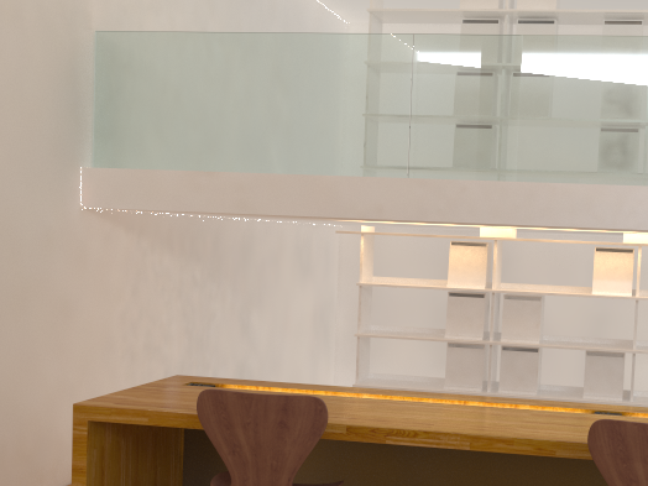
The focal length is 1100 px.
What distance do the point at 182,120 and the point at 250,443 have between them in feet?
11.2

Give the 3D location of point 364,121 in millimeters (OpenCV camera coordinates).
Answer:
(220, -649, 5961)

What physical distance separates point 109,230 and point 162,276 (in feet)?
2.63

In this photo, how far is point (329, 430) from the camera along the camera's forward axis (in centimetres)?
317

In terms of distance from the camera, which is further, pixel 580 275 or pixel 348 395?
pixel 580 275

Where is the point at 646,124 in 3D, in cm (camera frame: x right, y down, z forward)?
(165, -61, 554)

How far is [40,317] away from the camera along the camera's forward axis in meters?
5.93

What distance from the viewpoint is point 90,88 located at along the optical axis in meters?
6.39

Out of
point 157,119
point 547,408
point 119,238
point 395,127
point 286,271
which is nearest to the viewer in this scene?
point 547,408

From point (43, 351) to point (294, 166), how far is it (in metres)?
1.66

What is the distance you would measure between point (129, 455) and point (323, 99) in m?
2.86

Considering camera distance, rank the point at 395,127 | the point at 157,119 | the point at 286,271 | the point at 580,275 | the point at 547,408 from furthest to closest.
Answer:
the point at 580,275, the point at 286,271, the point at 157,119, the point at 395,127, the point at 547,408

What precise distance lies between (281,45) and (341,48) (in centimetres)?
34

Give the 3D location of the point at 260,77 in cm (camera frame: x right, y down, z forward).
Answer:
(-34, -90, 613)

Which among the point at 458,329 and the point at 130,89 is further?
the point at 458,329

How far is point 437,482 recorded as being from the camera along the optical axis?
3815 mm

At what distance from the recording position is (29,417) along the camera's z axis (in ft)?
19.2

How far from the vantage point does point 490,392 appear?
6.87 meters

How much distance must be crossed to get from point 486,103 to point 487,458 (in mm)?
2516

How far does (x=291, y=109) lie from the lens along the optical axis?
19.9 feet

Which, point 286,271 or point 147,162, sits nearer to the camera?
point 147,162

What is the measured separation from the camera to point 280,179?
598cm

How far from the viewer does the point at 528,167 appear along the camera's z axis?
571 centimetres
